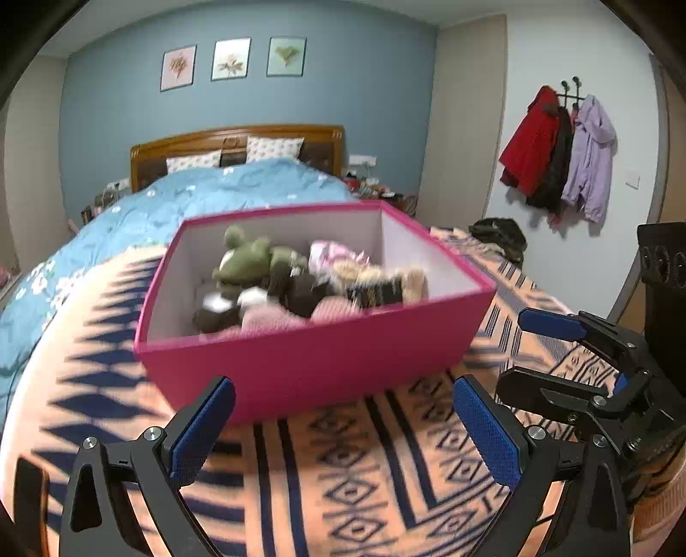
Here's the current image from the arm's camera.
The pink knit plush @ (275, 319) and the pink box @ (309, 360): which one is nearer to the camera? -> pink box
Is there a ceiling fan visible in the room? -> No, none is visible.
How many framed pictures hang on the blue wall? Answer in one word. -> Three
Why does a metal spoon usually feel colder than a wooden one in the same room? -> Metal conducts heat away from your hand faster than wood does.
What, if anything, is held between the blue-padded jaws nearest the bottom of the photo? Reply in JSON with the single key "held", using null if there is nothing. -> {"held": null}
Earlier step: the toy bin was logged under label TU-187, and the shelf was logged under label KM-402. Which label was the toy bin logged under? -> TU-187
